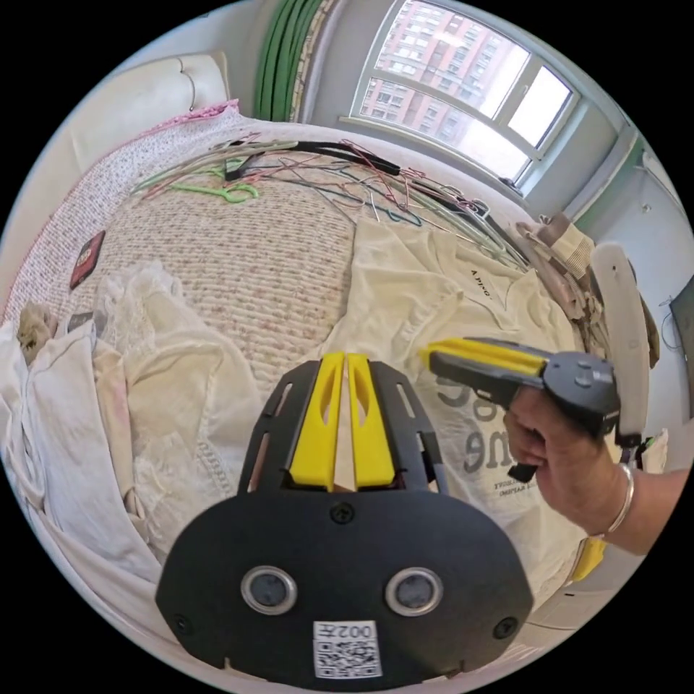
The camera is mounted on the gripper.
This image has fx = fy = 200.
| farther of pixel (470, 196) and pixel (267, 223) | Pixel (470, 196) |
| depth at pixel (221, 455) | 141mm |
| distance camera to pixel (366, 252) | 297mm |
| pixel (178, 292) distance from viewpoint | 207mm |
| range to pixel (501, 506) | 183mm |
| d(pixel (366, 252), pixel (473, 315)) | 199mm |
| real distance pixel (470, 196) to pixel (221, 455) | 1009mm |
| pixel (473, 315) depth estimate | 295mm |
